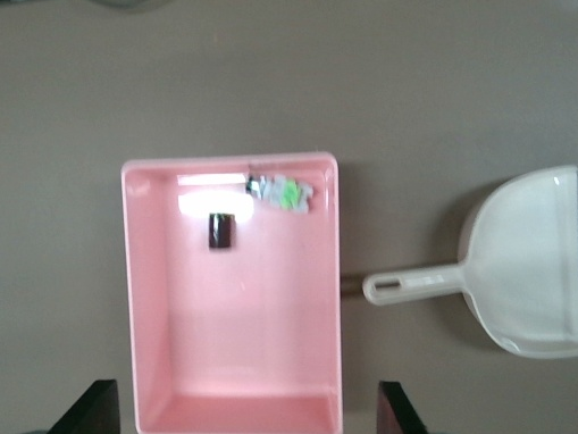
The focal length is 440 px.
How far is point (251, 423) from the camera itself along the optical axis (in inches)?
20.02

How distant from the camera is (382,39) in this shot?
576mm

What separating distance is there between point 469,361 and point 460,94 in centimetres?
34.8

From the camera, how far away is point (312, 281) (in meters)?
0.58

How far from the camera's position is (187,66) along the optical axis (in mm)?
585

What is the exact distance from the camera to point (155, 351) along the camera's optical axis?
1.797 feet

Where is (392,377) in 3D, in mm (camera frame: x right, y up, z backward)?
(138, -216, -582)

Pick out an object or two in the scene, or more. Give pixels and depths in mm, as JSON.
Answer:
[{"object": "block", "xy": [222, 232], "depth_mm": 574}, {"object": "component", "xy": [282, 191], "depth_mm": 570}, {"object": "bin", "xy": [250, 339], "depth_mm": 587}]

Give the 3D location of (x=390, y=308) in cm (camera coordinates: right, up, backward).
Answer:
(13.4, -12.2, -58.2)

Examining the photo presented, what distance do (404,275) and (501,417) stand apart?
233 millimetres

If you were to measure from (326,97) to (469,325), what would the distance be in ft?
1.16

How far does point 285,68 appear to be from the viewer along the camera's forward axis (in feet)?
1.90

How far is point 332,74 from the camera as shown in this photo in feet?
1.90

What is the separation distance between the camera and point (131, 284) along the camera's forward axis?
49.9 cm

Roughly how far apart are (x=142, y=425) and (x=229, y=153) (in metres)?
0.35
